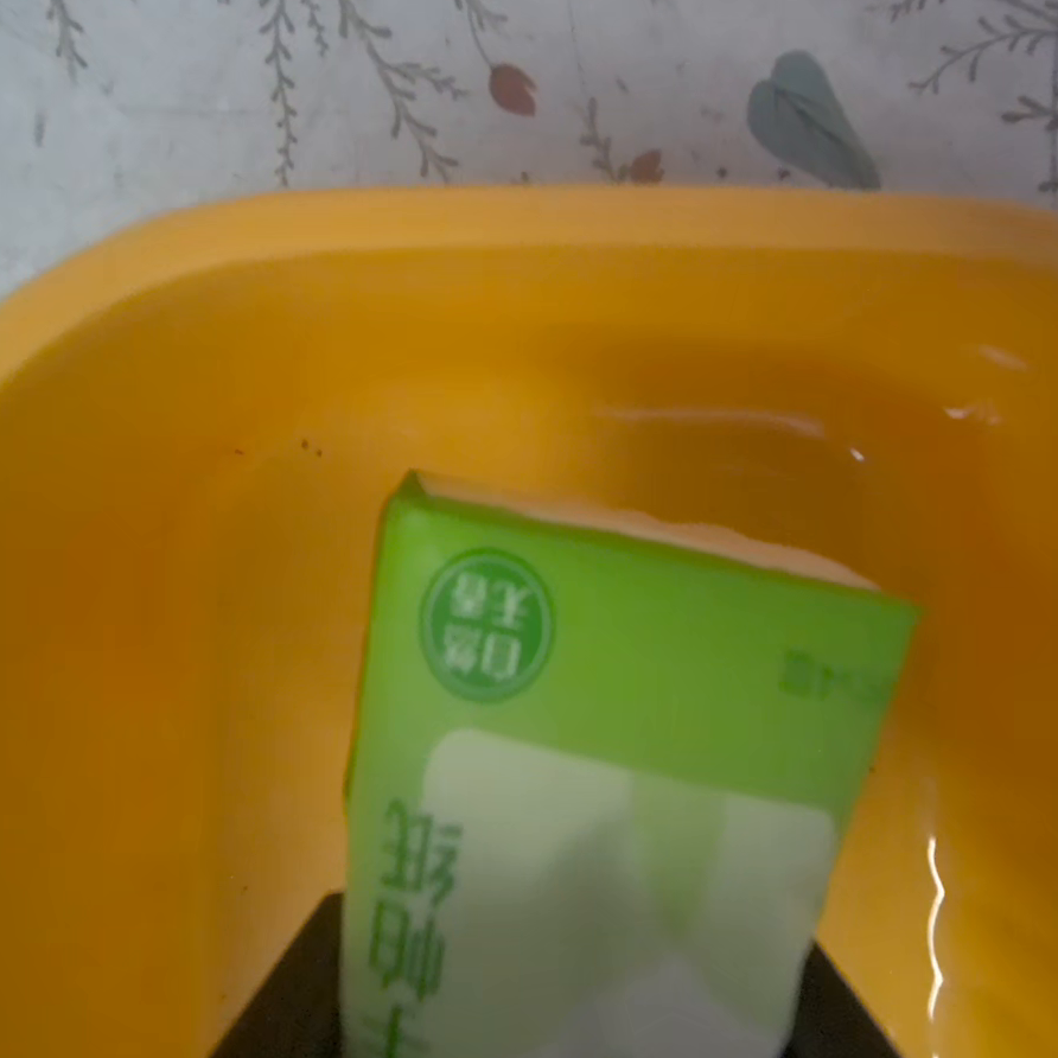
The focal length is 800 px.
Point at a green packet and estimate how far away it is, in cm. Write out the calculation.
Position in the image: (625, 682)
Endpoints: (349, 839), (817, 921)
Apparent span = √((817 - 349)² + (921 - 839)²) = 475 px
Physical span ≈ 4.2 cm
Distance = focal length × physical span / apparent span = 800 × 4.2 / 475 = 7.1 cm
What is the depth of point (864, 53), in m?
0.152
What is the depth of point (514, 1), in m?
0.145
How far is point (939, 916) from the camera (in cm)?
15.2
